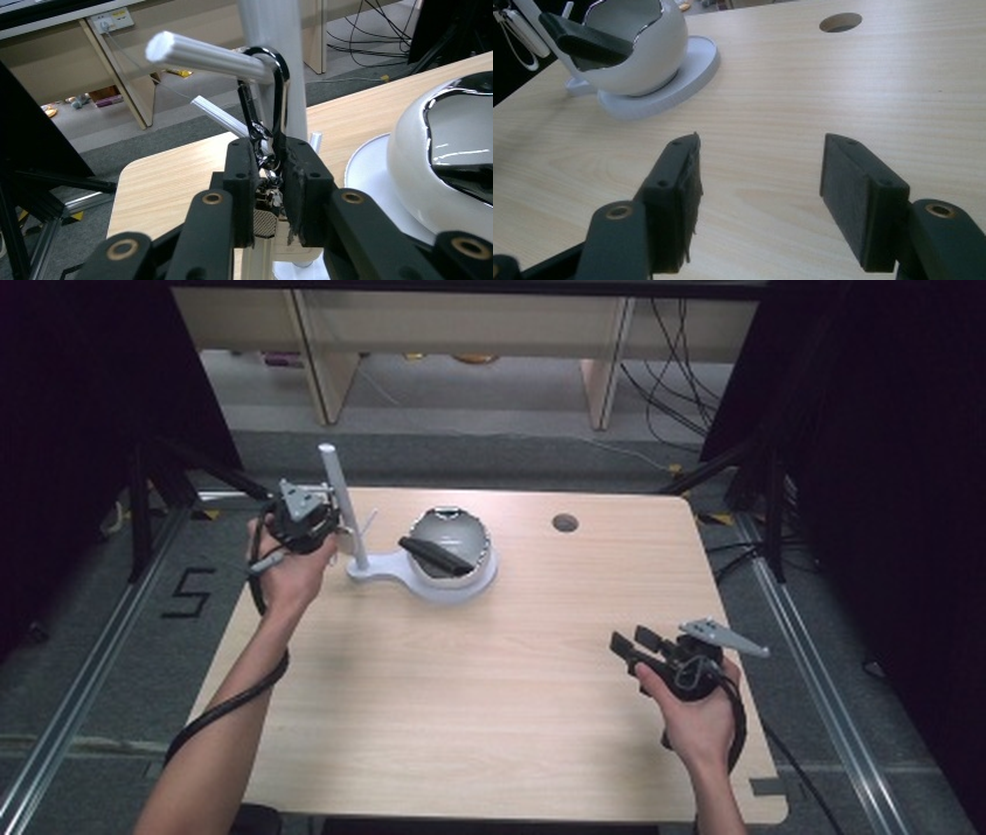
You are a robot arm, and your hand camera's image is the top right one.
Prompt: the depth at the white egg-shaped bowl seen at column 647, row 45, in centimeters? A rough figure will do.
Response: Roughly 30 centimeters

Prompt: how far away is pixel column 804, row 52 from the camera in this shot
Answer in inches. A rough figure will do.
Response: Roughly 14 inches

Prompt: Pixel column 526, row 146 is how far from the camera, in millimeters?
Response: Roughly 382 millimeters

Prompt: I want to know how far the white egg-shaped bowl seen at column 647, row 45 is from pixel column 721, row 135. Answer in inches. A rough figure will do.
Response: Roughly 5 inches

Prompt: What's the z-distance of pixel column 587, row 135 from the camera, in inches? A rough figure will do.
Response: Roughly 14 inches

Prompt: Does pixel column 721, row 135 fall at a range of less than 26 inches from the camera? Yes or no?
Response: Yes

